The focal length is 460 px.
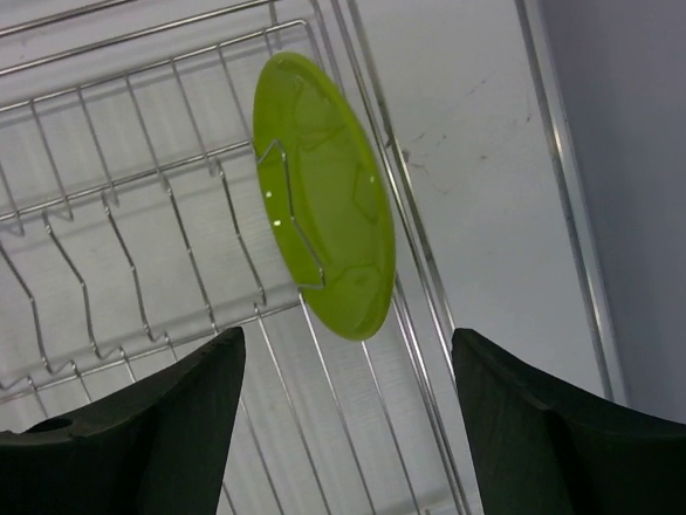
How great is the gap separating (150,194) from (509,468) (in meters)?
0.29

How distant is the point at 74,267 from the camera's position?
1.017 feet

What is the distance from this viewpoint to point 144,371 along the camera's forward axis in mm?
319

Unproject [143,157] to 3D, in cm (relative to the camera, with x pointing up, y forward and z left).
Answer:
(6.7, 31.0, 13.3)

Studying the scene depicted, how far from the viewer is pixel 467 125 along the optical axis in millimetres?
325

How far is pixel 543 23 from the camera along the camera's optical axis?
0.36 metres

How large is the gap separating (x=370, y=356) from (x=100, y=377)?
0.617 ft

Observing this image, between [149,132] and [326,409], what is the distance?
0.23 meters

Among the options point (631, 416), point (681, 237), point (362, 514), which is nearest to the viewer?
point (631, 416)

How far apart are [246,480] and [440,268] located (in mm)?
208

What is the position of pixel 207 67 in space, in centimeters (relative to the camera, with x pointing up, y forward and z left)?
(12.6, 30.9, 9.0)

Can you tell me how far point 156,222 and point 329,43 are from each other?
0.17 m

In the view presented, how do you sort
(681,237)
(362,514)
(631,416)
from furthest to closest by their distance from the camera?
1. (362,514)
2. (681,237)
3. (631,416)

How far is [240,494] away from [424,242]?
0.23 meters

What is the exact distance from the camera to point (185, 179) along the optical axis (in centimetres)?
31.3

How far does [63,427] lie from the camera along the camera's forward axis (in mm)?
72

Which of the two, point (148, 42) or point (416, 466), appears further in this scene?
point (416, 466)

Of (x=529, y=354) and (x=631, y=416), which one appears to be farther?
(x=529, y=354)

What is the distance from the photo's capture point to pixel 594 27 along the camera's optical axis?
12.83 inches

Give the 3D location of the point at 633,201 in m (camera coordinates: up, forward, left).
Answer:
(0.041, 0.332, -0.214)

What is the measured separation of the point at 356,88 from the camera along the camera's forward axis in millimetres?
316

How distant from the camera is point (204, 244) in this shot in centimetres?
31.6

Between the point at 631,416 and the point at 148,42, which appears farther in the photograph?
the point at 148,42
